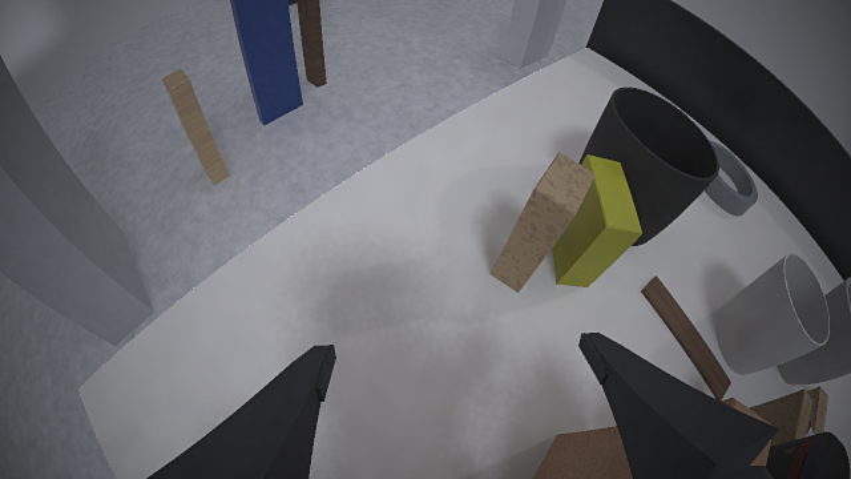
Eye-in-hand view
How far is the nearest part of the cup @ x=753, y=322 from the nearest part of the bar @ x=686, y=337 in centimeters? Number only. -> 1.1
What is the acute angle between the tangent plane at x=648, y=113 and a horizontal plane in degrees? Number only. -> 90
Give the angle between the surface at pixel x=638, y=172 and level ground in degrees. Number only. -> 90
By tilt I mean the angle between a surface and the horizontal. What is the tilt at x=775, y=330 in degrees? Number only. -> 89
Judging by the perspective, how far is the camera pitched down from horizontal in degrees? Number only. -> 57
